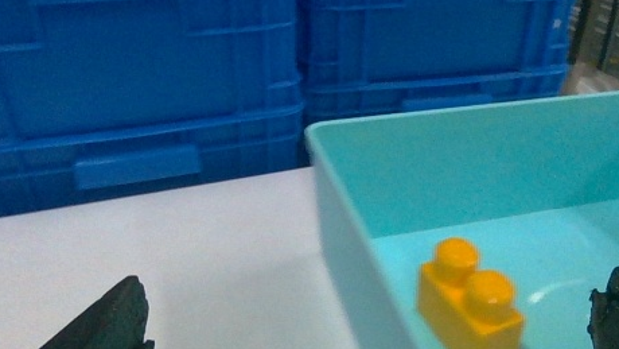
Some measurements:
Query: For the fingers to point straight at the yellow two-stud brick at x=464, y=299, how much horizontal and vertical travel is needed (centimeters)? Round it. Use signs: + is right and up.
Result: [7, -14]
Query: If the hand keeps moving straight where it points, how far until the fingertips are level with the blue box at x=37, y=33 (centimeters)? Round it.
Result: 33
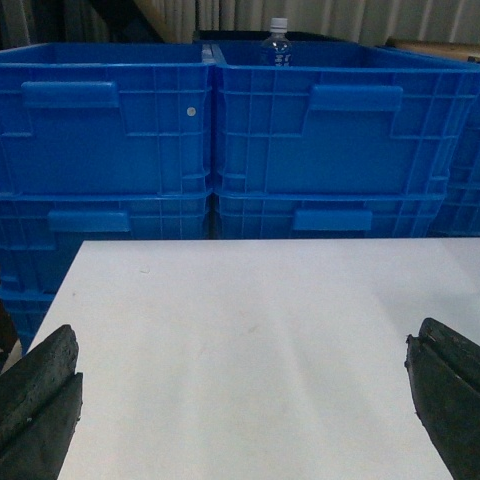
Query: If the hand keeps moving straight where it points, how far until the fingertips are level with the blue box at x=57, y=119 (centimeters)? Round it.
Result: 40
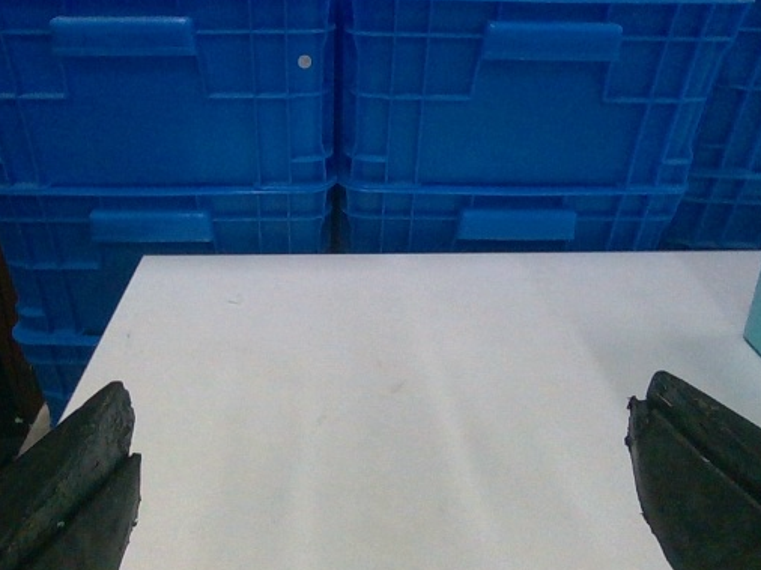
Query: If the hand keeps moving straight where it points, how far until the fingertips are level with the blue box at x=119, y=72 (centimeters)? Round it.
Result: 40
